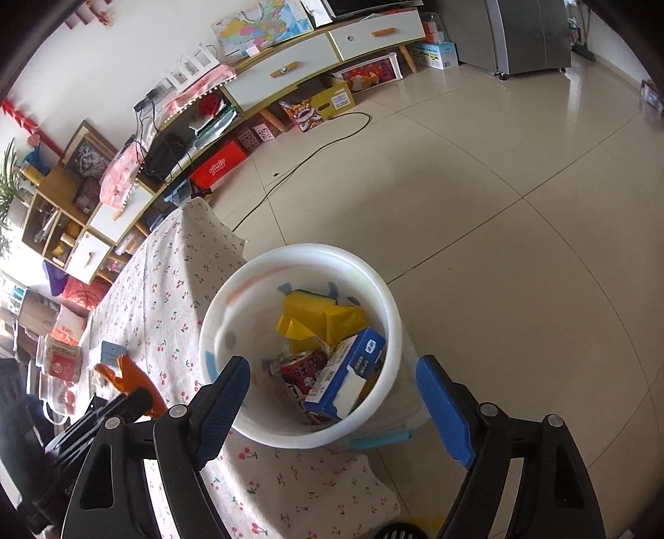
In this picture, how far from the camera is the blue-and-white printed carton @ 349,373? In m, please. 0.214 meters
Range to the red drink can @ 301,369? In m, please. 0.280 meters
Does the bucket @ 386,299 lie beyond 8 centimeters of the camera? yes
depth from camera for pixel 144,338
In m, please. 0.282 meters
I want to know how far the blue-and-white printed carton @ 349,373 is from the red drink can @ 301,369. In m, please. 0.085 meters
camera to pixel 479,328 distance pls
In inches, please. 16.6 inches
